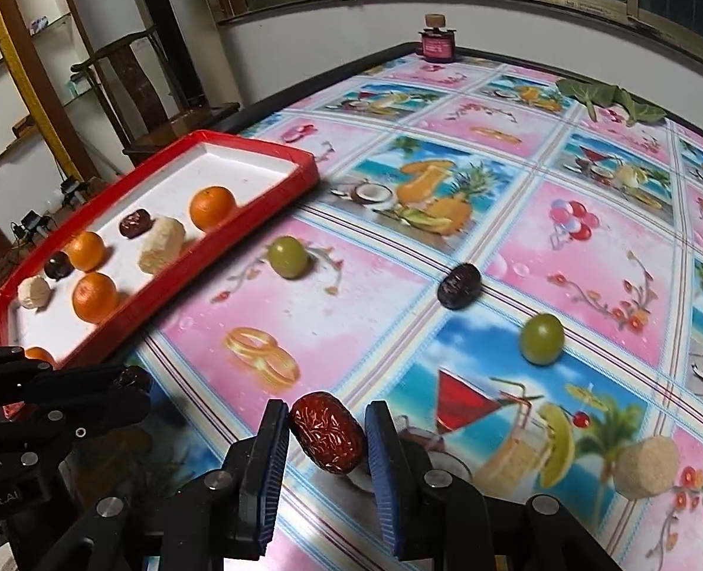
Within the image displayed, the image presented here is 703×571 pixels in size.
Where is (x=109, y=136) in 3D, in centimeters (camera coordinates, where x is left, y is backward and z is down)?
(132.1, -157.8, -87.3)

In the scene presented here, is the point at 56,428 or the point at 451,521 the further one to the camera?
the point at 56,428

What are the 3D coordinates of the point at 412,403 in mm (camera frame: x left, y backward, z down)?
(-29, -161, 54)

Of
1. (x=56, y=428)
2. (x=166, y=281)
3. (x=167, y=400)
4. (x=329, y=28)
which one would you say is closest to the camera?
(x=56, y=428)

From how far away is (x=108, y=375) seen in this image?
0.147 metres

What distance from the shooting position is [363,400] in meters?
0.165

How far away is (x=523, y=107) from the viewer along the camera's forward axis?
0.376 meters

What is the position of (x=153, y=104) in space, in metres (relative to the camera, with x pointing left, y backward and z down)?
(0.916, -1.394, -0.895)

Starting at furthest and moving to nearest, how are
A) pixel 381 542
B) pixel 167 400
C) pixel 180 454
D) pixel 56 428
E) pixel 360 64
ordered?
pixel 360 64
pixel 167 400
pixel 180 454
pixel 381 542
pixel 56 428

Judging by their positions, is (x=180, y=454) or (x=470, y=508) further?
(x=180, y=454)

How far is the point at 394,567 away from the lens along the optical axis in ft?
0.366

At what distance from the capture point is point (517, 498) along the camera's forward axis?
123mm

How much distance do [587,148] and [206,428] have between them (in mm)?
411

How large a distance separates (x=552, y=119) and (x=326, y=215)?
30.7cm

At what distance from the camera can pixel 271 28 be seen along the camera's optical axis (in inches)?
59.30

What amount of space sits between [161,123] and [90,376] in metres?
1.760

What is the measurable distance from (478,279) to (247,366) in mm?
134

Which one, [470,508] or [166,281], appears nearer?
[470,508]

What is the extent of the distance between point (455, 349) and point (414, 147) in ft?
0.705

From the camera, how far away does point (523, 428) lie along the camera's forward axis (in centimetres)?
14.4

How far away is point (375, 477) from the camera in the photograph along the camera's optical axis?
0.092 metres

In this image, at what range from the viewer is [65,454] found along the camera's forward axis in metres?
0.093

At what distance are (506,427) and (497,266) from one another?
0.100 meters
